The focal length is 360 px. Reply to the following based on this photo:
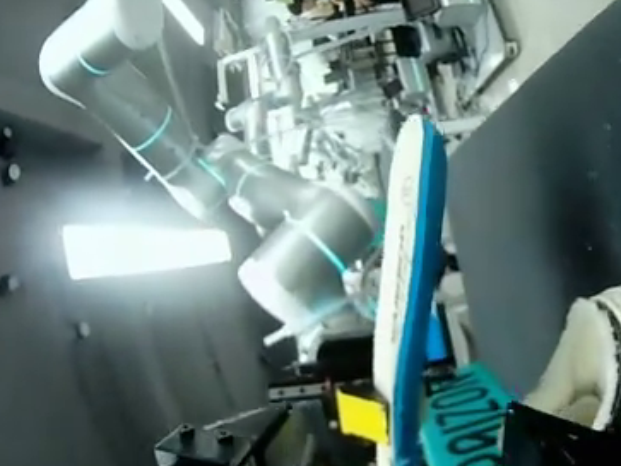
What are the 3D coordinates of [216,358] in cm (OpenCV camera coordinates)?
(-117.2, 142.8, 403.3)

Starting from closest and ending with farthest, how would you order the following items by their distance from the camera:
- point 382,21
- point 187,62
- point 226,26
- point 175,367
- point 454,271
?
point 454,271 → point 382,21 → point 175,367 → point 187,62 → point 226,26

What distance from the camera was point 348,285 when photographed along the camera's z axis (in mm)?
409

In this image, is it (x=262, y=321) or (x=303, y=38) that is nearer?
(x=303, y=38)

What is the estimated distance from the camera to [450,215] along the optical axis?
0.66 meters

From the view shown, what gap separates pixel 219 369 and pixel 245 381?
630mm

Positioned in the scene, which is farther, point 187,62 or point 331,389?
point 187,62

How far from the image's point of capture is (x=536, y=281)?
32.5 cm

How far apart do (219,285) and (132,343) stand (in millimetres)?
1905

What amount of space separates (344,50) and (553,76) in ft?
12.84

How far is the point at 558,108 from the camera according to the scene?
8.55 inches

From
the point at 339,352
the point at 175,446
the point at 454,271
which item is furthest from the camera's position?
the point at 454,271

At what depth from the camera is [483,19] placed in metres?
1.51

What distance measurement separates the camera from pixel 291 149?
2.35m

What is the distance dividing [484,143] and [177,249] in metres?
2.61

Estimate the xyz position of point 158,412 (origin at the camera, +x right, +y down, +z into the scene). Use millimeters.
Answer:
(-1449, 1484, 2750)

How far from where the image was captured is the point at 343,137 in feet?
16.73

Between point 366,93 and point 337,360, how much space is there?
3954mm

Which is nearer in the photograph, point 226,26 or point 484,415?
point 484,415

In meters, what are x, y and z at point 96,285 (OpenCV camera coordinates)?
(-1.768, 0.338, 2.553)

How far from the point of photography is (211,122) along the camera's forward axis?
16.056 feet

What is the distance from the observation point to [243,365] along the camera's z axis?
182.66 inches

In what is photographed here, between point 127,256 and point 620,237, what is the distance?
7.597ft
